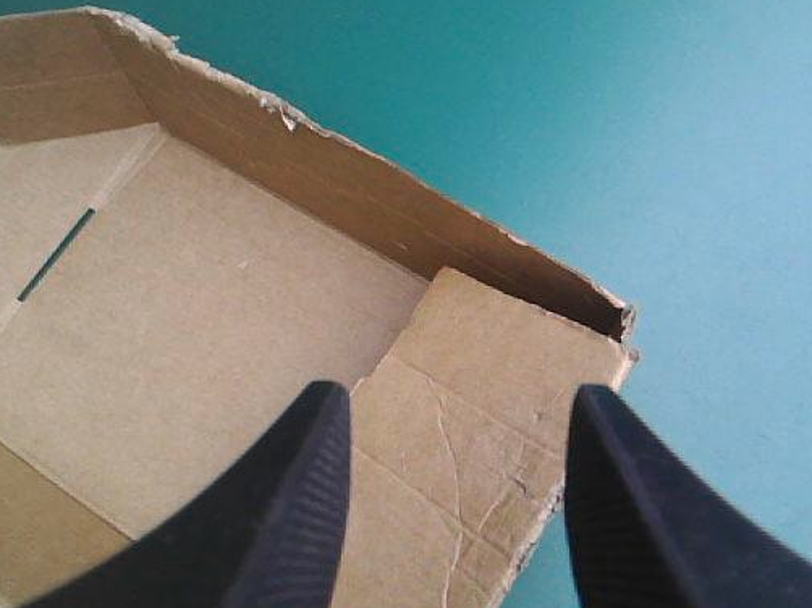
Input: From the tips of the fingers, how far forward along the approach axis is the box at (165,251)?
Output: It's 10.7 inches.
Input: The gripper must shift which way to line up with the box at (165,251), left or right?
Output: Hmm, left.
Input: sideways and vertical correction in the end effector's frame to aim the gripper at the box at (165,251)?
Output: The gripper should go 5.7 inches left and 3.2 inches down.
